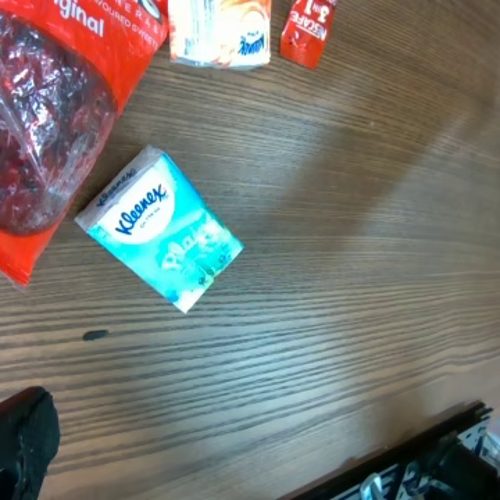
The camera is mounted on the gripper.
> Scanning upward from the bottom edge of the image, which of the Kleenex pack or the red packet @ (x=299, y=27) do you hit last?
the red packet
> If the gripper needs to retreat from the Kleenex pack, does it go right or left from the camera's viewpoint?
right
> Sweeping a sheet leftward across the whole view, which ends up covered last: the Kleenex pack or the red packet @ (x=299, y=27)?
the Kleenex pack
